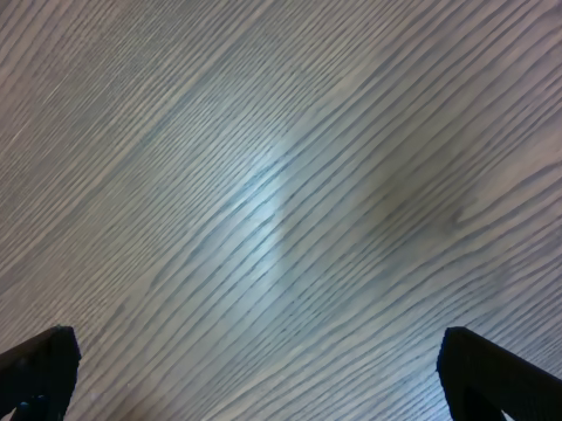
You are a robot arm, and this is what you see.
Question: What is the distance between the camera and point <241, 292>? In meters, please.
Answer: Estimated at 0.302m.

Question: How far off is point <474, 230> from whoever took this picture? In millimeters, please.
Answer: Depth: 276mm.

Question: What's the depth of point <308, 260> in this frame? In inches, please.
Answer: Looks like 11.5in.

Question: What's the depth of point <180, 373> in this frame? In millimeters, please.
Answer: Approximately 315mm.

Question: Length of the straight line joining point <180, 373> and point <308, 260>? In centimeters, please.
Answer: approx 14.7cm

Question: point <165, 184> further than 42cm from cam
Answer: no

